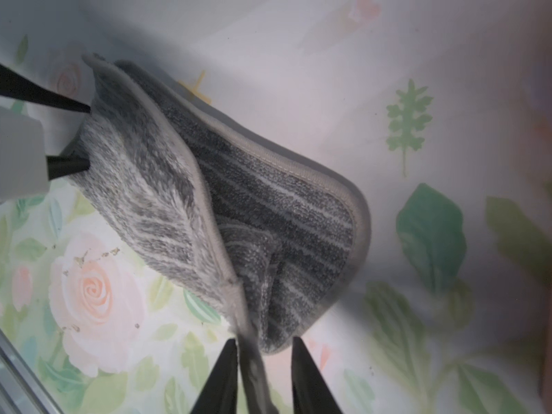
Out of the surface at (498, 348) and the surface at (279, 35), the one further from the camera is the surface at (279, 35).
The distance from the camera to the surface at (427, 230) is 130 mm.
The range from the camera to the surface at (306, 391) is 66 mm.
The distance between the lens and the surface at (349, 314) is 137 mm.
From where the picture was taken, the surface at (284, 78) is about 151 mm away.
